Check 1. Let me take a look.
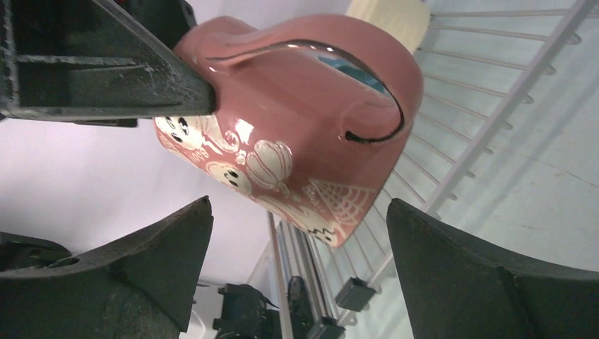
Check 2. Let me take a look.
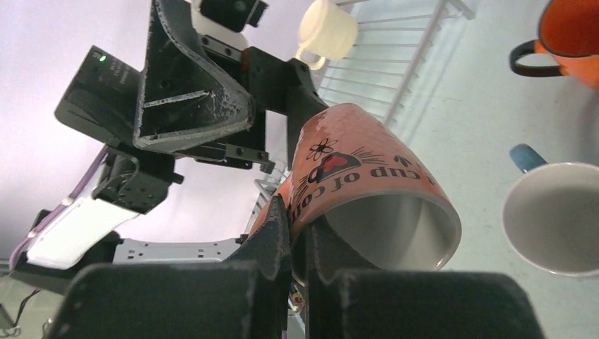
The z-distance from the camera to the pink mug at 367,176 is 105 mm.
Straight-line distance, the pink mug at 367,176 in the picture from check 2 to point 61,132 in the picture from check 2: 743 mm.
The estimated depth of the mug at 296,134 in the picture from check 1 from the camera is 130 mm.
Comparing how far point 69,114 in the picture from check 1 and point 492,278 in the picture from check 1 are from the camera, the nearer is point 492,278 in the picture from check 1.
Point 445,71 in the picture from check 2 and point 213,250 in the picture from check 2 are 463 mm apart.
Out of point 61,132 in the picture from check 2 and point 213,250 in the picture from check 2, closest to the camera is point 213,250 in the picture from check 2.
